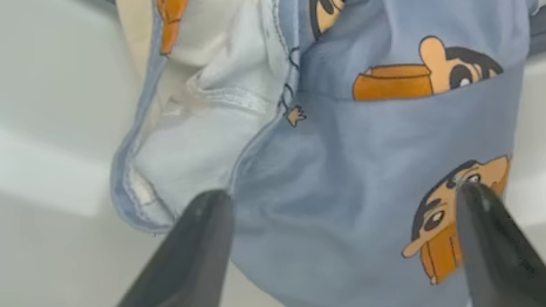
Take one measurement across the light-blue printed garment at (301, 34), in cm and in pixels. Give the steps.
Real size ≈ 11.4 cm
Edges: (150, 43), (528, 22)
Apparent size = √((528 - 150)² + (43 - 22)²) = 379 px
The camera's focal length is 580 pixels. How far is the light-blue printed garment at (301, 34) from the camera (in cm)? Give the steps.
Depth = focal length × real size / apparent size = 580 × 11.4 / 379 = 17.4 cm
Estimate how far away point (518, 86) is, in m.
0.178
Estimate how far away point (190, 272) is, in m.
0.083
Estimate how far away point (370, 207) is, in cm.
17.4
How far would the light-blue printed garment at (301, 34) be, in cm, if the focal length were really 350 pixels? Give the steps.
Depth = focal length × real size / apparent size = 350 × 11.4 / 379 = 10.5 cm
